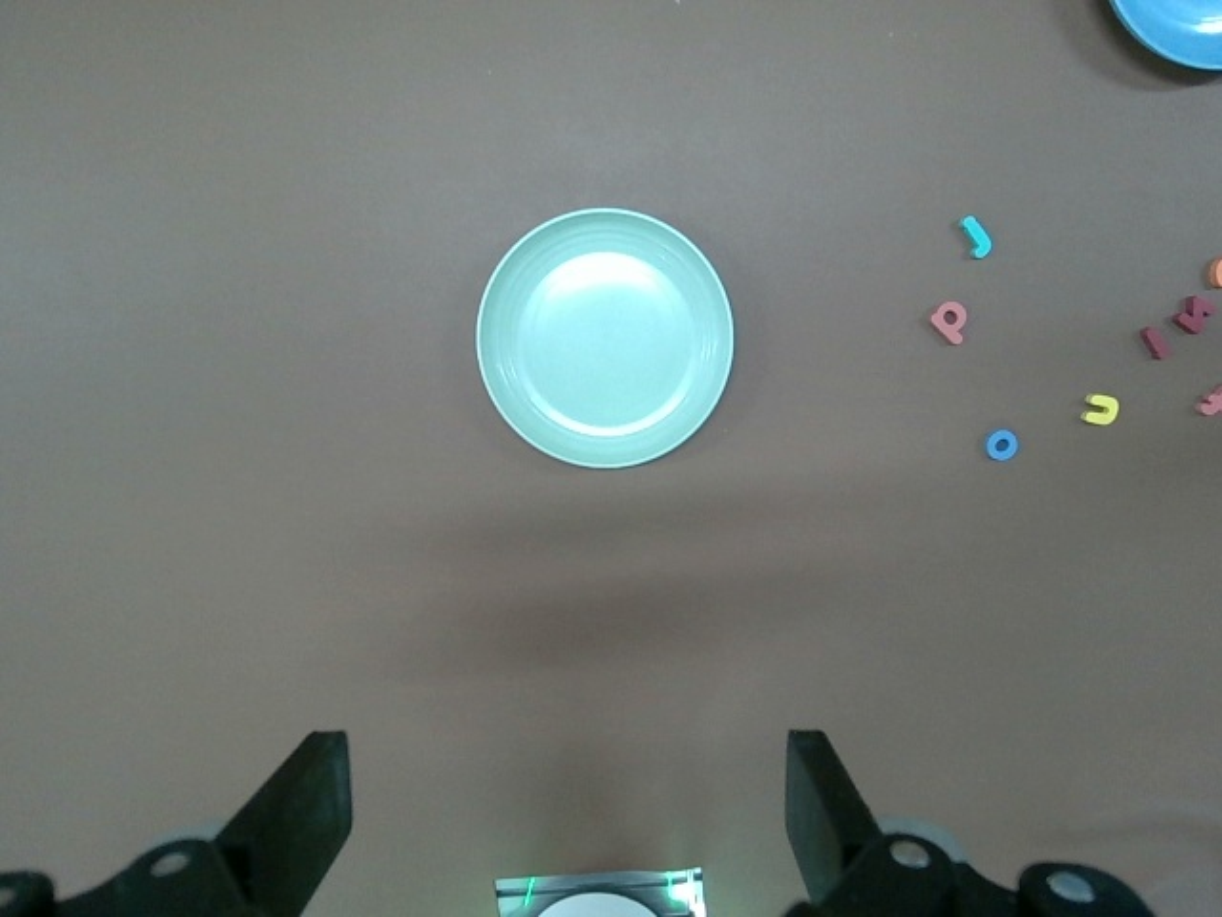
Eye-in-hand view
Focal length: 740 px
The span of the green plate at (606, 339) from edge to edge is 7.8 inches.
